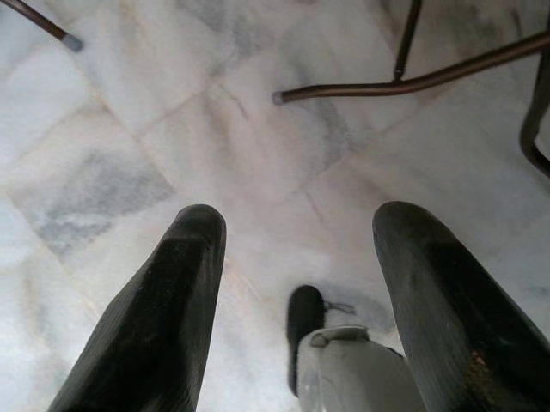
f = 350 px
Operator: What's the distance between pixel (x=320, y=67) and the pale marble floor at pixel (x=130, y=129) in cm? A rough figure will do. Leave out the unit.
Robot: 40
Operator: distance from camera to the pale marble floor at pixel (x=130, y=129) in cm? A rough figure will do. Leave out the unit.
Robot: 68
Operator: the camera and pixel (x=21, y=144) less than 30 cm apart? Return a boolean.
Robot: false
Operator: depth of pixel (x=247, y=215)
Give it in cm. A rough figure will do. Leave out the unit.
Robot: 67
Operator: In the actual world, pixel (x=21, y=144) is how far from pixel (x=240, y=301) in cm? A rough figure will do. Leave out the unit.
Robot: 52
Operator: What distance separates pixel (x=235, y=263) from pixel (x=339, y=241) in cm? A rough figure will do. Leave out the unit.
Robot: 20
